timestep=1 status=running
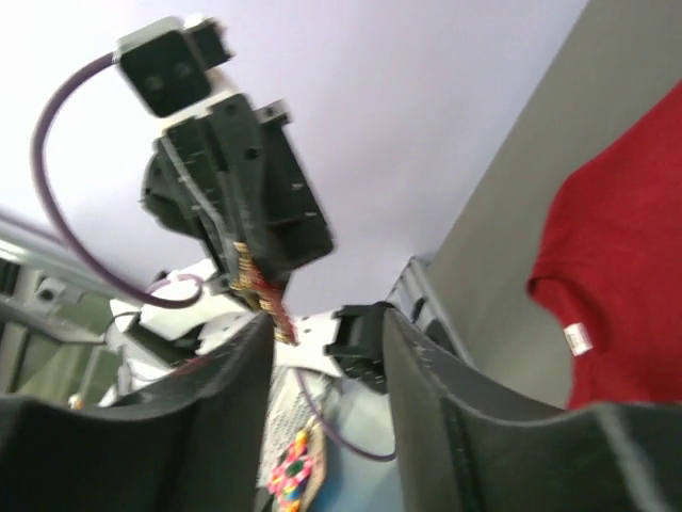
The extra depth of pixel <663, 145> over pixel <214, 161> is 130 millimeters.
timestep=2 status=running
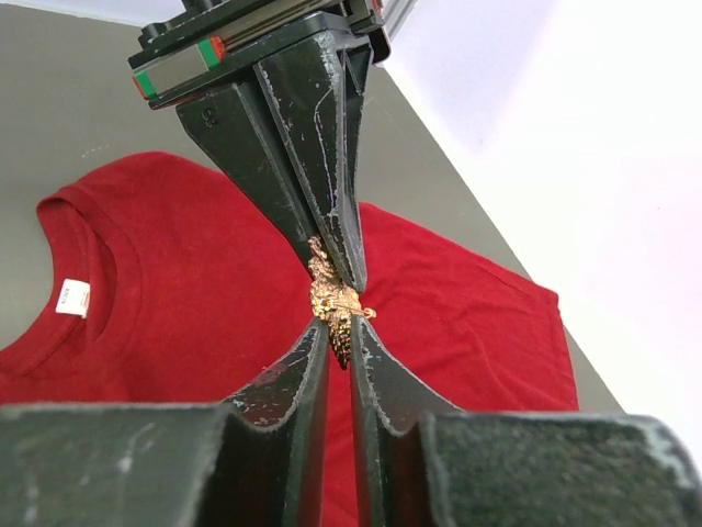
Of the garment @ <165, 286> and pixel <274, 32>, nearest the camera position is pixel <274, 32>.
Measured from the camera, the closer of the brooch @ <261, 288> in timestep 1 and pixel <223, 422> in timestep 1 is pixel <223, 422> in timestep 1.
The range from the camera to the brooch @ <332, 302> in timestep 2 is 142 millimeters.
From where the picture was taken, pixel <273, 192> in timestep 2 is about 140 millimeters away.
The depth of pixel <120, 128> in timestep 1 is 667 millimeters.
